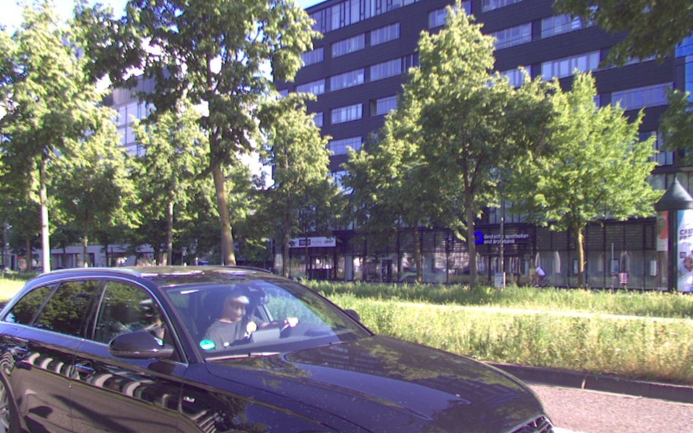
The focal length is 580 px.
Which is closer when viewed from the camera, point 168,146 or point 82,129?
point 82,129

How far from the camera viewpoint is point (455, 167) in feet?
68.1

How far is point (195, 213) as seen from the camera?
37087mm

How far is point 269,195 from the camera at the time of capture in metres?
28.2

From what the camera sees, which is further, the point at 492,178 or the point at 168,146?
the point at 168,146

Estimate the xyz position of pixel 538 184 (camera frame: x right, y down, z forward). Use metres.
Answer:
(9.32, -1.47, 28.55)

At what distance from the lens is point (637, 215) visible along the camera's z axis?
28872mm

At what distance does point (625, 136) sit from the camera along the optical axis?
30.0m

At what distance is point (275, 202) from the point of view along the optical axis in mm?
27605

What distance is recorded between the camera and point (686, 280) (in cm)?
2495

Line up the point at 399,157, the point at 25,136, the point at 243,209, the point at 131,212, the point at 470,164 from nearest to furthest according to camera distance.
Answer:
the point at 25,136
the point at 470,164
the point at 399,157
the point at 131,212
the point at 243,209

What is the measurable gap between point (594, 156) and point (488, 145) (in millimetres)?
9409

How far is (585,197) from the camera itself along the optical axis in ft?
99.6

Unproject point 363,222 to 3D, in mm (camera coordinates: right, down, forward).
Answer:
(1091, 420, 37959)

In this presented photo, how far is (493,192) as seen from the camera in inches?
831

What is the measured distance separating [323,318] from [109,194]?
39.1 meters

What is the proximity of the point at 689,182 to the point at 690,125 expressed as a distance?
2752cm

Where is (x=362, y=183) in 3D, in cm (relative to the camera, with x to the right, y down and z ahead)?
(105, -209, 3818)

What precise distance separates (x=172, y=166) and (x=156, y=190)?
2.47 meters

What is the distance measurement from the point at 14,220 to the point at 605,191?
43384 mm

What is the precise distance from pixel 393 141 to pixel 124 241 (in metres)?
32.7

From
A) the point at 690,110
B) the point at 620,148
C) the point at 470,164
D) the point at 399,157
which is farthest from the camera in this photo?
the point at 399,157

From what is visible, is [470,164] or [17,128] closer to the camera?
[17,128]
